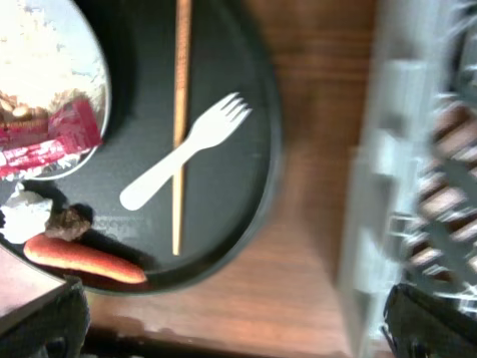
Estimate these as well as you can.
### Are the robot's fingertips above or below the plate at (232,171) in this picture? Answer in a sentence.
In the picture, the robot's fingertips are below the plate at (232,171).

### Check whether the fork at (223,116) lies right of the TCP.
no

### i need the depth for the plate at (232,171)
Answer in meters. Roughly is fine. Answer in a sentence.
In camera coordinates, the plate at (232,171) has a depth of 0.29 m.

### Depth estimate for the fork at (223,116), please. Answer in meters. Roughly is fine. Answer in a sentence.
Looking through the camera, the fork at (223,116) is about 0.27 m away.

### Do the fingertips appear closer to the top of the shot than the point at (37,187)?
No.

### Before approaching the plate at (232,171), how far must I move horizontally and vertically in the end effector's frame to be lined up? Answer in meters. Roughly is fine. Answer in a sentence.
In the tool frame, pointing the fingers straight at the plate at (232,171) calls for a shift of 0.01 m to the left and 0.04 m down.

